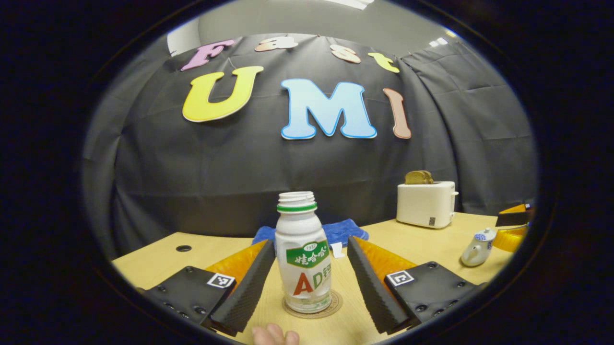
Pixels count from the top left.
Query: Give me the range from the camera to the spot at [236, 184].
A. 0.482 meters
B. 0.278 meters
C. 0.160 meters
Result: A.
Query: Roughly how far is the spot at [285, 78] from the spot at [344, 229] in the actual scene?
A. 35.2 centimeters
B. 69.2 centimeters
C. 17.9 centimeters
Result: B.
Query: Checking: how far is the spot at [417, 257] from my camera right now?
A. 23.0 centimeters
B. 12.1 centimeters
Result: A.
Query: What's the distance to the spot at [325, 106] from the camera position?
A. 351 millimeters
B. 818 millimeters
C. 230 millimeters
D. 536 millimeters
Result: D.
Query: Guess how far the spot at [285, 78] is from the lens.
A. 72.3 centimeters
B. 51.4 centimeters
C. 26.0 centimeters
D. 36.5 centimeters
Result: B.
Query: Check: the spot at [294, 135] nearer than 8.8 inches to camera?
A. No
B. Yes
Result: A.
